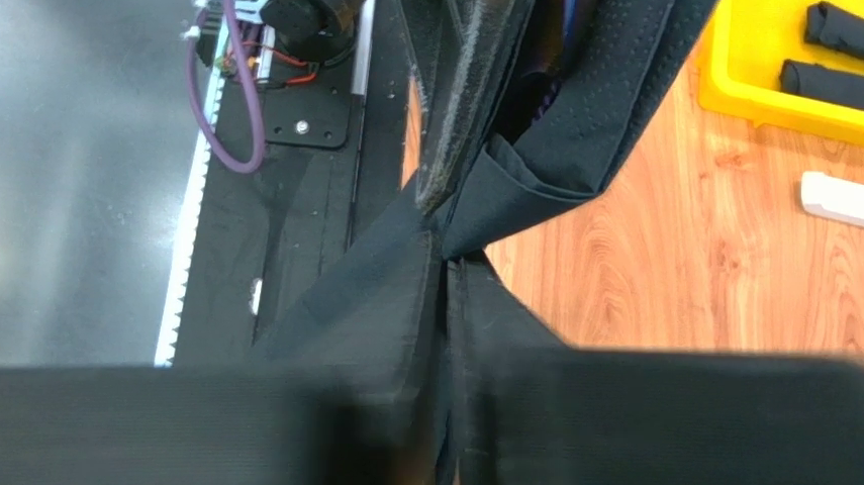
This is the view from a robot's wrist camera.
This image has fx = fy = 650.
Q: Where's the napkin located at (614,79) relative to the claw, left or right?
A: Right
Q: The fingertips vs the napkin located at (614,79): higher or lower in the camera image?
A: Lower
